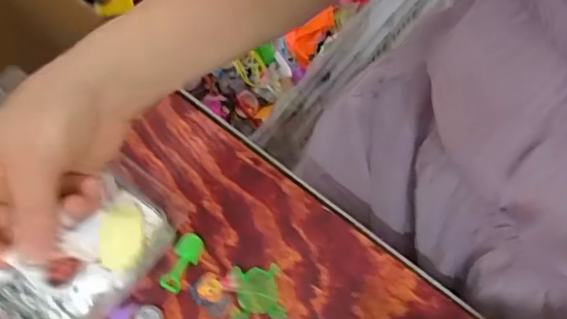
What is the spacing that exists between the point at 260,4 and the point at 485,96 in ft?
0.554

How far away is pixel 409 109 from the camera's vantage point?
494mm

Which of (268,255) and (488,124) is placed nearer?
(488,124)

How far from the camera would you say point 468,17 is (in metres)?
0.262

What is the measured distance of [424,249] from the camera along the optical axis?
454 millimetres

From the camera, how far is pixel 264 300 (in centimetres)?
42.9

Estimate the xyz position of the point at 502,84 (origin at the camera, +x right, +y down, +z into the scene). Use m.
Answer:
(0.103, -0.035, 0.245)

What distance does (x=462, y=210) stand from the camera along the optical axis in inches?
15.76

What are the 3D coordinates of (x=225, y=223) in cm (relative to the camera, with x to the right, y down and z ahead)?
(-4.9, 5.5, 45.4)

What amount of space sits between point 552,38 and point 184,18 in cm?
21.8

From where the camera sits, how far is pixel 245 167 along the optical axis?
1.552 ft

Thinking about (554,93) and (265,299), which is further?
(265,299)

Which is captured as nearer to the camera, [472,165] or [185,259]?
[472,165]

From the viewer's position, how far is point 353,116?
1.742 ft

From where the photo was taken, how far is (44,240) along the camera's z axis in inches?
12.23

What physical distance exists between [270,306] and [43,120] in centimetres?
22.2

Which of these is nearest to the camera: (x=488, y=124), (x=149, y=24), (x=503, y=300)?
(x=488, y=124)

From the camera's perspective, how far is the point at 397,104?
505mm

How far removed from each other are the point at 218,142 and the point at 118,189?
3.79 inches

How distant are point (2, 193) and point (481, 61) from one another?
27.5 cm

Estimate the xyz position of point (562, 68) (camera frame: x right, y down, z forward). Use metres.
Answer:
(0.117, -0.038, 0.216)

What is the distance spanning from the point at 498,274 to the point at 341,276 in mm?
122

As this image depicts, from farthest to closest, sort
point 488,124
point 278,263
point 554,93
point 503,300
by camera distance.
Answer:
point 278,263
point 503,300
point 488,124
point 554,93
